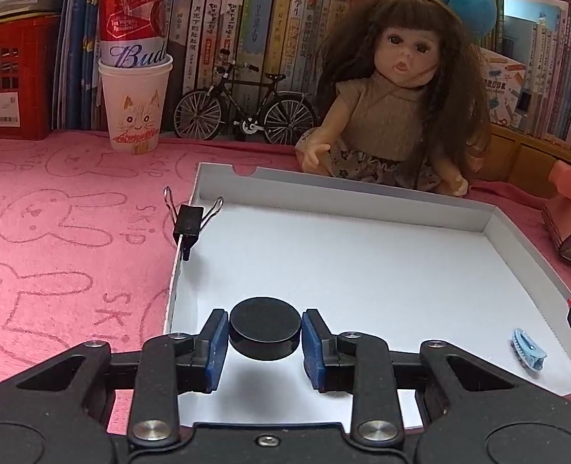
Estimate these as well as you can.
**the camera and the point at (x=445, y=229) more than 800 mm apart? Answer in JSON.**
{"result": false}

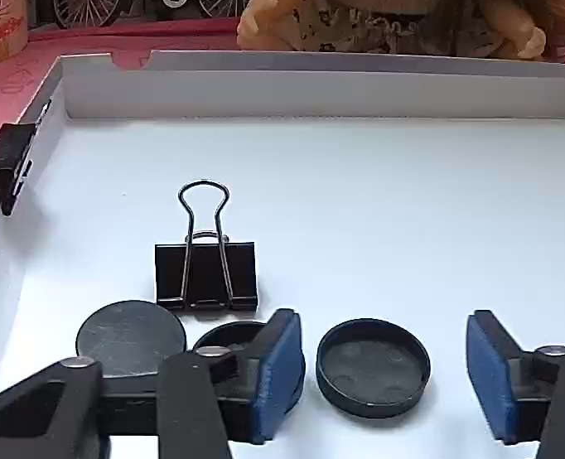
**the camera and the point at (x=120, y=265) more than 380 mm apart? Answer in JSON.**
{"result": false}

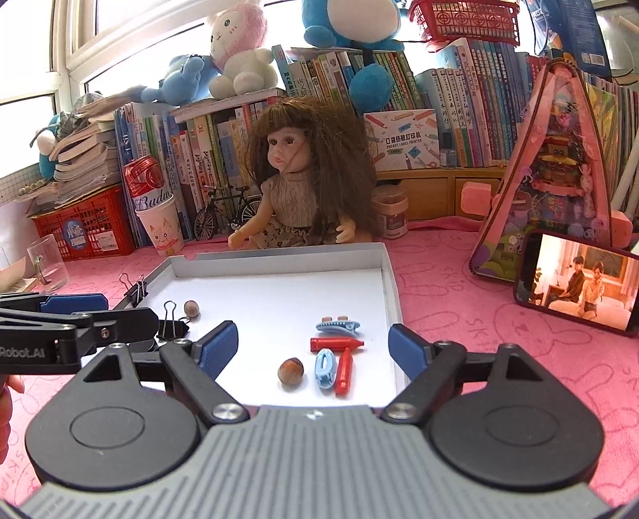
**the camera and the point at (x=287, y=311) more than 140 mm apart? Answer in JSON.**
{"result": true}

